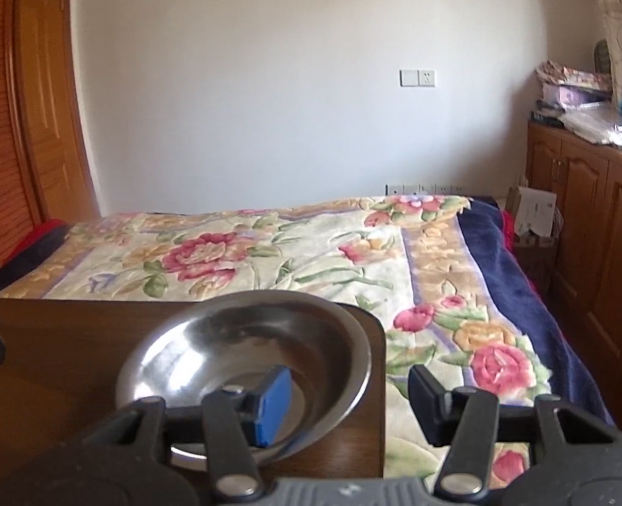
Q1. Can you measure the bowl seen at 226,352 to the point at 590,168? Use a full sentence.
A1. The distance from the bowl seen at 226,352 to the point at 590,168 is 148.7 centimeters.

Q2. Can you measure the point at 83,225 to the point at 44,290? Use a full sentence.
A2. The distance from the point at 83,225 to the point at 44,290 is 46.9 centimeters.

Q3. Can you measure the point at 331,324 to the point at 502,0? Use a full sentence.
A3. The distance from the point at 331,324 to the point at 502,0 is 204.3 centimeters.

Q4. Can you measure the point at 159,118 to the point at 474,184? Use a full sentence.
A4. The distance from the point at 159,118 to the point at 474,184 is 176.3 centimeters.

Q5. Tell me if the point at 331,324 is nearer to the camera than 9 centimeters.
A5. No.

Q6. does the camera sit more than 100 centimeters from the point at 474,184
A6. Yes.

